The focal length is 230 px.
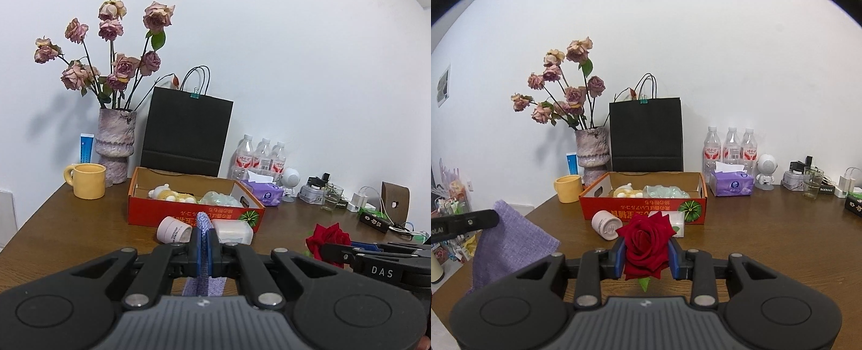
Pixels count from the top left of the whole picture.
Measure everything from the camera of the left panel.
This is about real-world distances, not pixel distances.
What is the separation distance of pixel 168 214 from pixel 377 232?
0.820 meters

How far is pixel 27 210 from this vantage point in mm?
727

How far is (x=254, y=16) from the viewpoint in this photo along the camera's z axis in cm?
72.1

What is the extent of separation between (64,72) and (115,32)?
0.163m

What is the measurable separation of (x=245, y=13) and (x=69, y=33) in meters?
0.633

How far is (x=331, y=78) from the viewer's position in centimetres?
86.5

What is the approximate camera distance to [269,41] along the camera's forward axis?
764 millimetres

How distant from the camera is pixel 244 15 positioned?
0.712 meters

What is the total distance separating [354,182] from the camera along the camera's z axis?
3.461 ft

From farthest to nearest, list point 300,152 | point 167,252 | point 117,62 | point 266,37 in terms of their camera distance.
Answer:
point 300,152 → point 266,37 → point 117,62 → point 167,252

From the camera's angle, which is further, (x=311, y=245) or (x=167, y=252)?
(x=311, y=245)

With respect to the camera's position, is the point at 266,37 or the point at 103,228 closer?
the point at 103,228

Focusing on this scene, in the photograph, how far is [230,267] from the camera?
0.311ft

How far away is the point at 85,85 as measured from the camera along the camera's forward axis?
514 mm

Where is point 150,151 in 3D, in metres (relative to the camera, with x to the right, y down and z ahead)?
(-0.198, -0.072, 0.677)

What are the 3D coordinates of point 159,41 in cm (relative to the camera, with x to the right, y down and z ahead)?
(-13.3, -32.8, 48.0)

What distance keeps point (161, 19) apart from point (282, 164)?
2.199 ft
